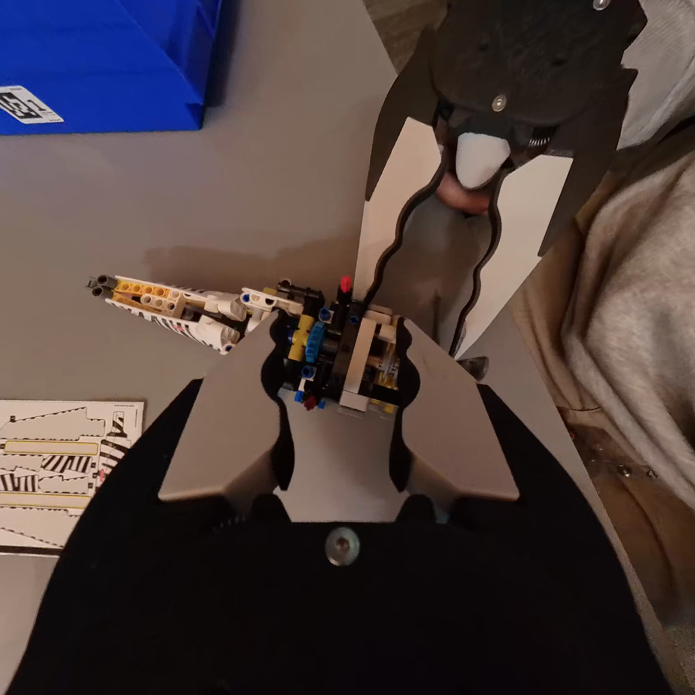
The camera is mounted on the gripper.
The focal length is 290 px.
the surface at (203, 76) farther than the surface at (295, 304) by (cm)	6.2
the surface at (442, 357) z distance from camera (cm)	10.4
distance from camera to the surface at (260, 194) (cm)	23.5
